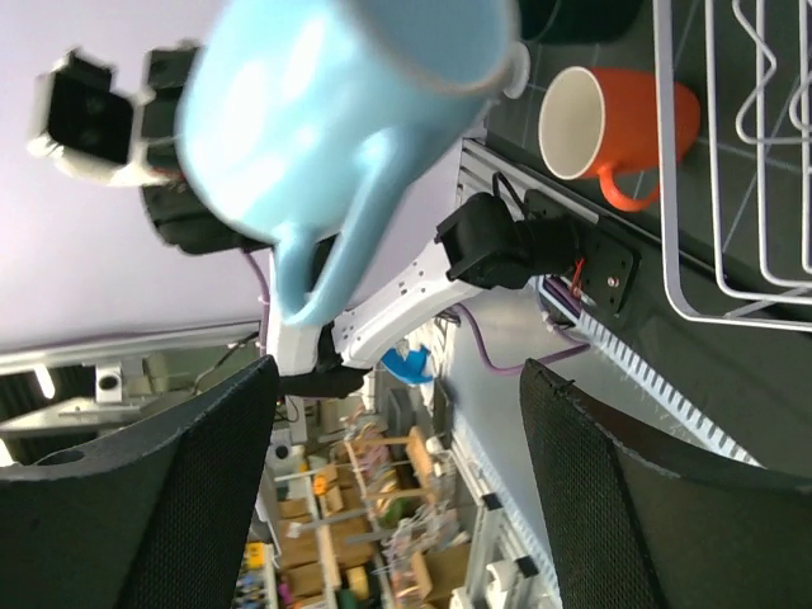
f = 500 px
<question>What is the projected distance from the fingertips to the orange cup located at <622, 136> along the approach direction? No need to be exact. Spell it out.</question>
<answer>Two hundred thirty-eight millimetres</answer>
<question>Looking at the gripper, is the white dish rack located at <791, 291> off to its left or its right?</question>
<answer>Right</answer>
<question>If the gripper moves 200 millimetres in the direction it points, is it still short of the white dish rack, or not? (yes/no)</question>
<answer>No</answer>
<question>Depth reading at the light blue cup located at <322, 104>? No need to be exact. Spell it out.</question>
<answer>One hundred twenty-one millimetres</answer>
